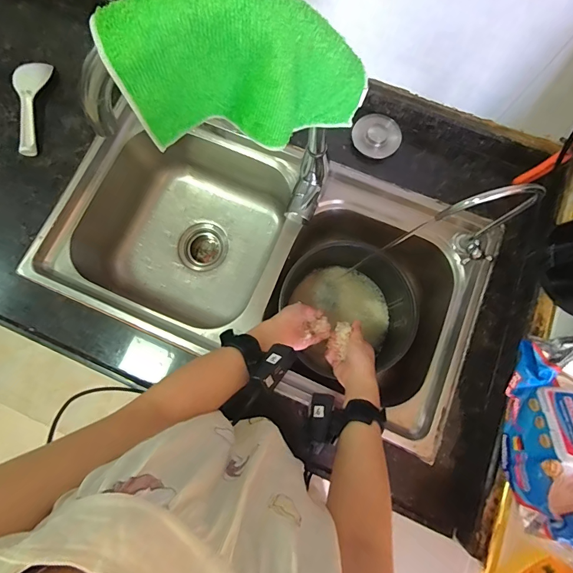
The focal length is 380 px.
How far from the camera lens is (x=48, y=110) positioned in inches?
25.20

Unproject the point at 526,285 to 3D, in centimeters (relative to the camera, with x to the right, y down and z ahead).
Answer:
(38.5, -0.4, 61.1)

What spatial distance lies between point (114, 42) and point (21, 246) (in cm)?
48.9

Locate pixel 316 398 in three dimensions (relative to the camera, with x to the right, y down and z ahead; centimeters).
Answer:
(4.1, 15.0, 52.9)

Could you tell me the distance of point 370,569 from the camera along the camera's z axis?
336 millimetres

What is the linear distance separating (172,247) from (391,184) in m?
0.465

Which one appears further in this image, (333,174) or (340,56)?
(333,174)

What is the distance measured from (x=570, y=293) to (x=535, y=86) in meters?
0.291

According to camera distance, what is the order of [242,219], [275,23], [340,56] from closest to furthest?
1. [275,23]
2. [340,56]
3. [242,219]

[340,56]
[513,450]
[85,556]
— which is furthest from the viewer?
[513,450]

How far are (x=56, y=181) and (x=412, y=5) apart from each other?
0.600 meters

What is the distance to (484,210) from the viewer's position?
0.632 metres

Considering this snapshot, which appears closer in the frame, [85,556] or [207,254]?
[85,556]

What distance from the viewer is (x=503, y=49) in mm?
469

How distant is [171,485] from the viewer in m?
0.265

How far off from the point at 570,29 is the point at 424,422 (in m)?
0.547

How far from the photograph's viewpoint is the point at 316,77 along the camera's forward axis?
0.340m

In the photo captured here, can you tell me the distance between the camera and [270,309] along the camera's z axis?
2.041 feet

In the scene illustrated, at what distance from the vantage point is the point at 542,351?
50.0 centimetres

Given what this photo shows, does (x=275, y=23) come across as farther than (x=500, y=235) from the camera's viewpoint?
No

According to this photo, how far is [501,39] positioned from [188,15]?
0.419 m

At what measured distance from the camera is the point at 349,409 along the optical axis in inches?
19.91

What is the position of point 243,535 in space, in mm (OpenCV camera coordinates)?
(-28, 162, 261)
